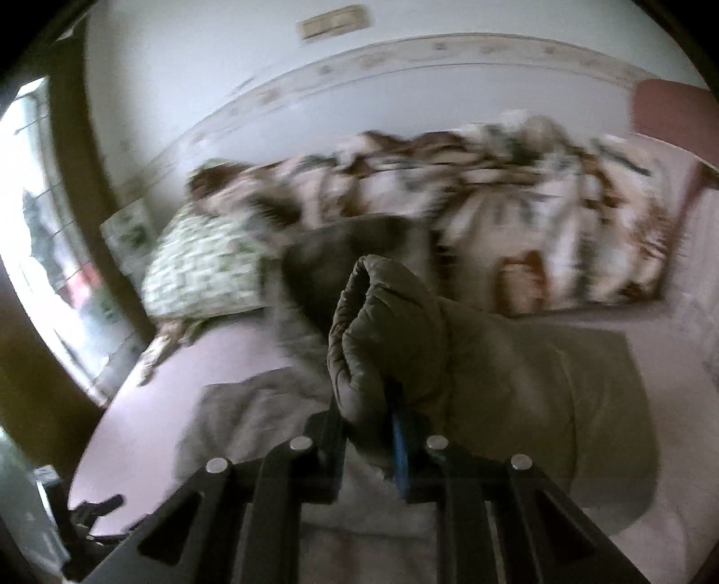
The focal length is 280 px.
For the spot at x=587, y=321 and the spot at x=370, y=163, whose distance to the camera is larger? The spot at x=370, y=163.
i need the depth for the spot at x=415, y=235
Round it. Spell it out. Thirty-nine centimetres.
Which has the larger distance to the camera, the spot at x=398, y=154 or the spot at x=567, y=318? The spot at x=398, y=154.
I need to know: is the spot at x=312, y=293 over 60 centimetres from the camera? (yes/no) No.
19 centimetres: is the spot at x=494, y=172 farther than that from the camera? (yes/no) Yes.
Distance of the spot at x=370, y=163 relative to the spot at x=587, y=321? Round it. Spell it out. Fifty-five centimetres.
